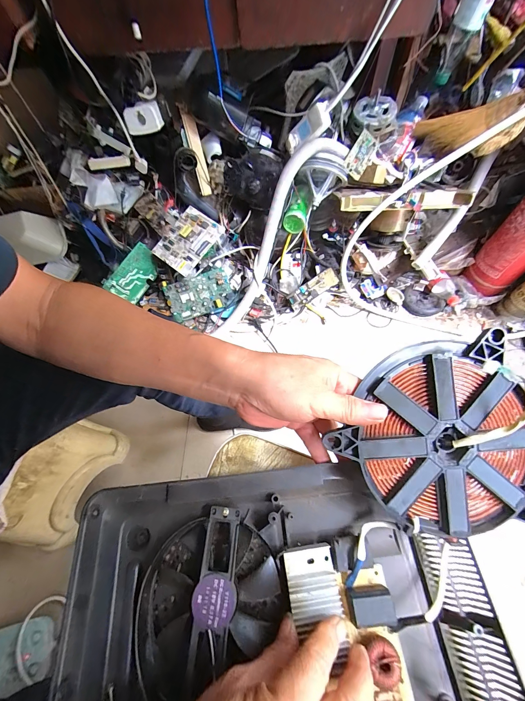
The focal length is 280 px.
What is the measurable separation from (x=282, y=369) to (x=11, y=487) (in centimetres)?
61.1

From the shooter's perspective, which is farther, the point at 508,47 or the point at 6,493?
the point at 508,47

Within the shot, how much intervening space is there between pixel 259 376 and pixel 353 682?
0.222 meters

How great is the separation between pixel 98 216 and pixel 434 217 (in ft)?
3.339

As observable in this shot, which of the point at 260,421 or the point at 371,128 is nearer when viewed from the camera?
the point at 260,421

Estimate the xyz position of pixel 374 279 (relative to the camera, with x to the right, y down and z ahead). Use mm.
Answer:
(383, -244, 945)

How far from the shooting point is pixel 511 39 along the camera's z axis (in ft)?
2.091

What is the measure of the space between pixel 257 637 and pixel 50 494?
1.883ft

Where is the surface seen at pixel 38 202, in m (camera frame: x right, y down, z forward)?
(-0.658, -0.434, 0.812)

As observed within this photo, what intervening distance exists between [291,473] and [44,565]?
2.593 feet

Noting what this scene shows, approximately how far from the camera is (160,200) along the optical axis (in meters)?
0.887

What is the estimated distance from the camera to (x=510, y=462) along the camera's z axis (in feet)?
0.819

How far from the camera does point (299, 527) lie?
0.287 metres

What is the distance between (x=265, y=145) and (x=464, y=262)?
0.739 metres

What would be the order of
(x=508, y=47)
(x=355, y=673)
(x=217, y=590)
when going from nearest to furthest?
(x=355, y=673)
(x=217, y=590)
(x=508, y=47)

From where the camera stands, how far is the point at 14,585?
63.7cm

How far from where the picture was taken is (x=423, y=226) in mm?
875

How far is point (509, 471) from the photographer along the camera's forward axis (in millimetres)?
250

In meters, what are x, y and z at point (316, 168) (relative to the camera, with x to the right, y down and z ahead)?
(0.149, -0.498, 0.760)

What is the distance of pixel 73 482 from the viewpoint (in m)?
0.632

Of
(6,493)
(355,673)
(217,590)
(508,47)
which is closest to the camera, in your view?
(355,673)

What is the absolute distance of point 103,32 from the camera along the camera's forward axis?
0.571 metres

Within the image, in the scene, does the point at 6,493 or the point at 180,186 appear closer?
the point at 6,493
